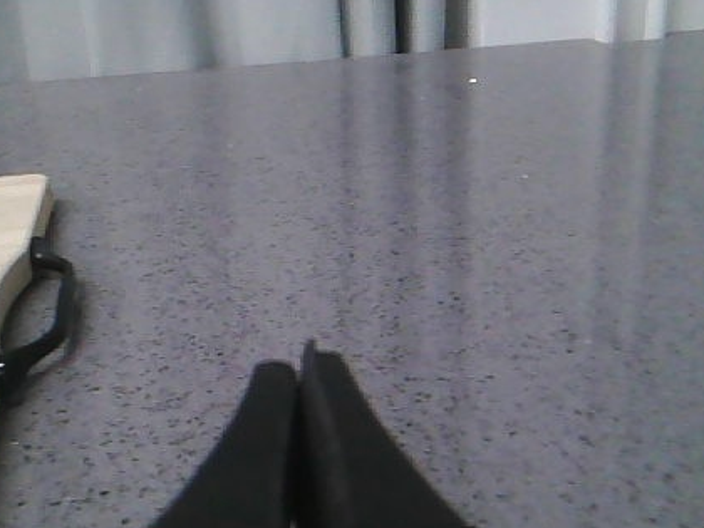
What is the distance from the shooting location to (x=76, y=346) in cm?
31.5

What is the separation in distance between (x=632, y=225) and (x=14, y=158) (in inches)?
14.88

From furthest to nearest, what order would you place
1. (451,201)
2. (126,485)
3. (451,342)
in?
(451,201) → (451,342) → (126,485)

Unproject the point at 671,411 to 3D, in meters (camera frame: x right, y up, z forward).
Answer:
(0.101, -0.046, 0.273)

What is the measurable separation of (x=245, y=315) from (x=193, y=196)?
5.50 inches

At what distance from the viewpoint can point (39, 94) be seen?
66.9cm

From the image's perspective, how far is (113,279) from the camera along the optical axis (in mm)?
365

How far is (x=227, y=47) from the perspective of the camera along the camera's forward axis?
74.7 cm

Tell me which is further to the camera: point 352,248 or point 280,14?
point 280,14

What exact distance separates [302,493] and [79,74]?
706 millimetres

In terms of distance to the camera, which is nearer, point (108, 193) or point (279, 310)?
point (279, 310)

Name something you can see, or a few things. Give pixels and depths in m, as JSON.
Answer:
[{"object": "black handle", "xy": [34, 319], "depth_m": 0.334}]

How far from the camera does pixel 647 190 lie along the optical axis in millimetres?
438

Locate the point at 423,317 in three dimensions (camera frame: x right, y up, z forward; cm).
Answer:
(2.8, -2.1, 32.8)

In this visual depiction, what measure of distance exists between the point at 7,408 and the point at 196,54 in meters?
0.52

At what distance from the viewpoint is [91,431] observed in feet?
0.88

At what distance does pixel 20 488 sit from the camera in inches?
9.67

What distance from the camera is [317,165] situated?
1.608 ft
